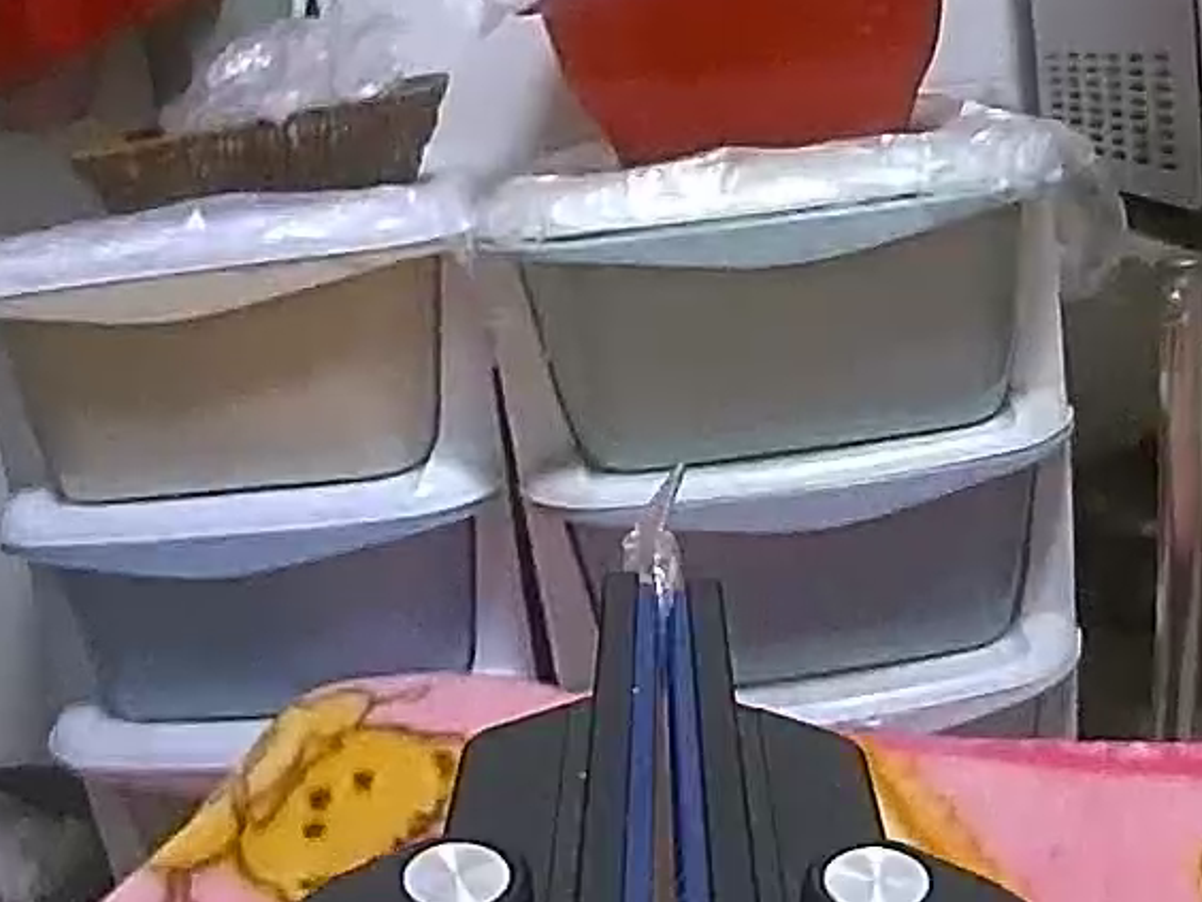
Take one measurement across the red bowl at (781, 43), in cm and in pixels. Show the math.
True span ≈ 23.6 cm
Opposite edges: (567, 81), (938, 28)
Span in the image = √((938 − 567)² + (81 − 28)²) = 375 px
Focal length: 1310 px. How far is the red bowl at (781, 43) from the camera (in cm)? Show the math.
Depth = focal length × true span / span in the image = 1310 × 23.6 / 375 = 82.4 cm
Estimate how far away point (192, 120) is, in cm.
79.3
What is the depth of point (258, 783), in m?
0.656
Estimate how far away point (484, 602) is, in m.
0.853
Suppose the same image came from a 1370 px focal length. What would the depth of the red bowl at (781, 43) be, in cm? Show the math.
Depth = focal length × true span / span in the image = 1370 × 23.6 / 375 = 86.2 cm
